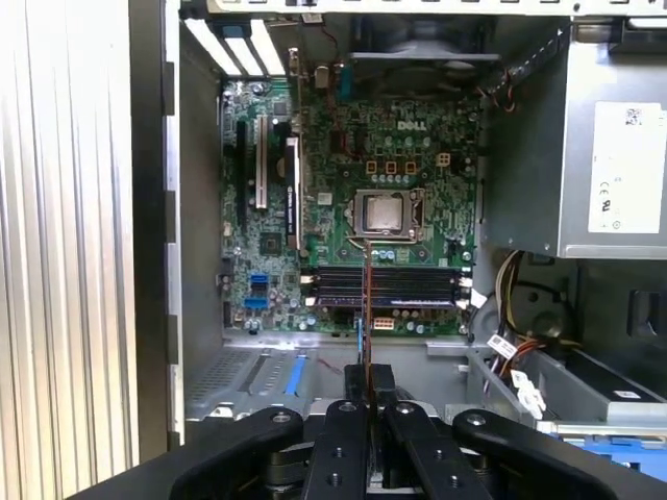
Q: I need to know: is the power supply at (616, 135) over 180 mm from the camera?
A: Yep.
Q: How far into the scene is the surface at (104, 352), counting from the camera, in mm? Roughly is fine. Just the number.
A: 430
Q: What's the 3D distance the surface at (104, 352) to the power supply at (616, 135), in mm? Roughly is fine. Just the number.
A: 485
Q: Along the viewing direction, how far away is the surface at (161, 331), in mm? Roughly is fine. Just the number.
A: 255
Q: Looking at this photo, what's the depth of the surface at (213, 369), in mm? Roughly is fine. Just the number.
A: 356
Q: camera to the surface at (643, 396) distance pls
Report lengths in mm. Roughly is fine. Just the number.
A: 269
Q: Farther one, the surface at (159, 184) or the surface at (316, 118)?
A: surface at (316, 118)
